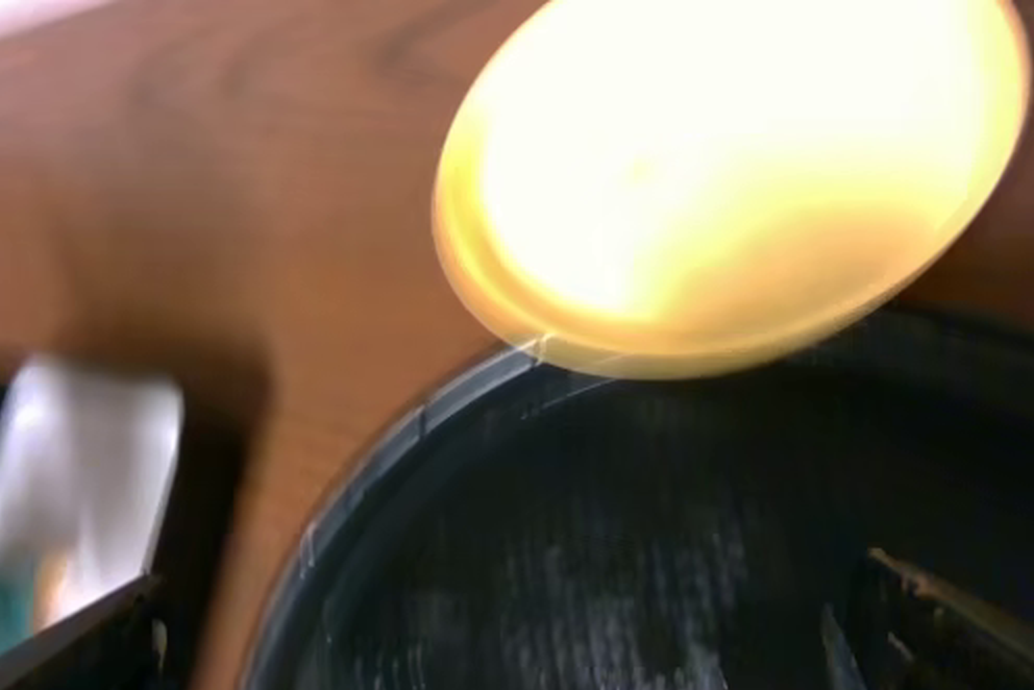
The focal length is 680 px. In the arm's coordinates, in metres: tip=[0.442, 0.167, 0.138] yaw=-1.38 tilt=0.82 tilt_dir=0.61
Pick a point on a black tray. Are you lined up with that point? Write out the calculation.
Black tray: at (524, 545)
Going straight down, the gripper lands at: (674, 601)
Error right in the picture ≈ -0.052 m
Error up in the picture ≈ 0.019 m
Picture right, in the arm's axes = (cos(yaw), sin(yaw)) = (cos(-1.38), sin(-1.38)) = (0.190, -0.982)
Picture up, in the arm's axes = (-sin(yaw), cos(yaw)) = (0.982, 0.190)
Move = error right × picture right + error up × picture up = -0.052 × (0.190, -0.982) + 0.019 × (0.982, 0.190) = (0.009, 0.055) m
Goal = tip + move = (0.442, 0.167) + (0.009, 0.055) = (0.451, 0.222) m
Length of the move = √(0.009² + 0.055²) = 0.056 m
Lined up (within 0.02 m)? 0.056 ≥ 0.02, so no
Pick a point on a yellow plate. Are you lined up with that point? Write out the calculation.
Yellow plate: at (732, 169)
Going straight down, the gripper lands at: (674, 601)
Error right in the picture ≈ 0.033 m
Error up in the picture ≈ 0.148 m
Picture right, in the arm's axes = (cos(yaw), sin(yaw)) = (cos(-1.38), sin(-1.38)) = (0.190, -0.982)
Picture up, in the arm's axes = (-sin(yaw), cos(yaw)) = (0.982, 0.190)
Move = error right × picture right + error up × picture up = 0.033 × (0.190, -0.982) + 0.148 × (0.982, 0.190) = (0.152, -0.004) m
Goal = tip + move = (0.442, 0.167) + (0.152, -0.004) = (0.594, 0.163) m
Length of the move = √(0.152² + (-0.004)²) = 0.152 m
Lined up (within 0.02 m)? 0.152 ≥ 0.02, so no
